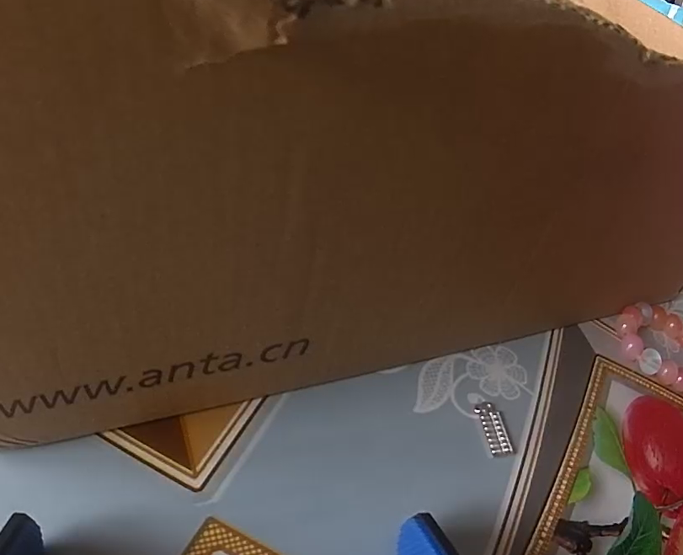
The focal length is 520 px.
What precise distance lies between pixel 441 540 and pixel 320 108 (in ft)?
0.273

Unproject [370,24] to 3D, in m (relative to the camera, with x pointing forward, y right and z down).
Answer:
(0.069, 0.006, -0.036)

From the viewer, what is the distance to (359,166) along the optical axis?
0.088 m

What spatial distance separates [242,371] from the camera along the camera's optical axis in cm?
11.9

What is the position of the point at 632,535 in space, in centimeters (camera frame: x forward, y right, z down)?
(12.4, 9.2, 6.8)

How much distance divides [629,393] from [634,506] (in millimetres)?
44

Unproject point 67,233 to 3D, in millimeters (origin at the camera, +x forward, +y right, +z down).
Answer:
(73, -42, -8)

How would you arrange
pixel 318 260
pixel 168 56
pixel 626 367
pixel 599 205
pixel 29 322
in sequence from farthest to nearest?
pixel 626 367 > pixel 599 205 > pixel 318 260 > pixel 29 322 > pixel 168 56

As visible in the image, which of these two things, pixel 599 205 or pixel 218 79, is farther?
pixel 599 205

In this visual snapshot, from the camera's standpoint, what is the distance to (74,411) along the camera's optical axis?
104 mm

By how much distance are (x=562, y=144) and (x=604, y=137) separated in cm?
1.4

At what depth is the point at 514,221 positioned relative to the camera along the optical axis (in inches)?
4.63

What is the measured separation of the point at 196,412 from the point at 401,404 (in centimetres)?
5.6

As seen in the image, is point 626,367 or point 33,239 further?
point 626,367

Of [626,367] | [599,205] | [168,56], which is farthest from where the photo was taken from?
[626,367]

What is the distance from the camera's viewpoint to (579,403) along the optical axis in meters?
0.155

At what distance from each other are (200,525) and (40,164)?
0.085 meters

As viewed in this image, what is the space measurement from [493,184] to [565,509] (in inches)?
3.50

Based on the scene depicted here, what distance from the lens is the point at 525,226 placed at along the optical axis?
12.1cm

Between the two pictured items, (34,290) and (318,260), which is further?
(318,260)

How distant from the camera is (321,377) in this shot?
135 mm

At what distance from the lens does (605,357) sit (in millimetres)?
174

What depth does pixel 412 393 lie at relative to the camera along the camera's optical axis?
143 millimetres
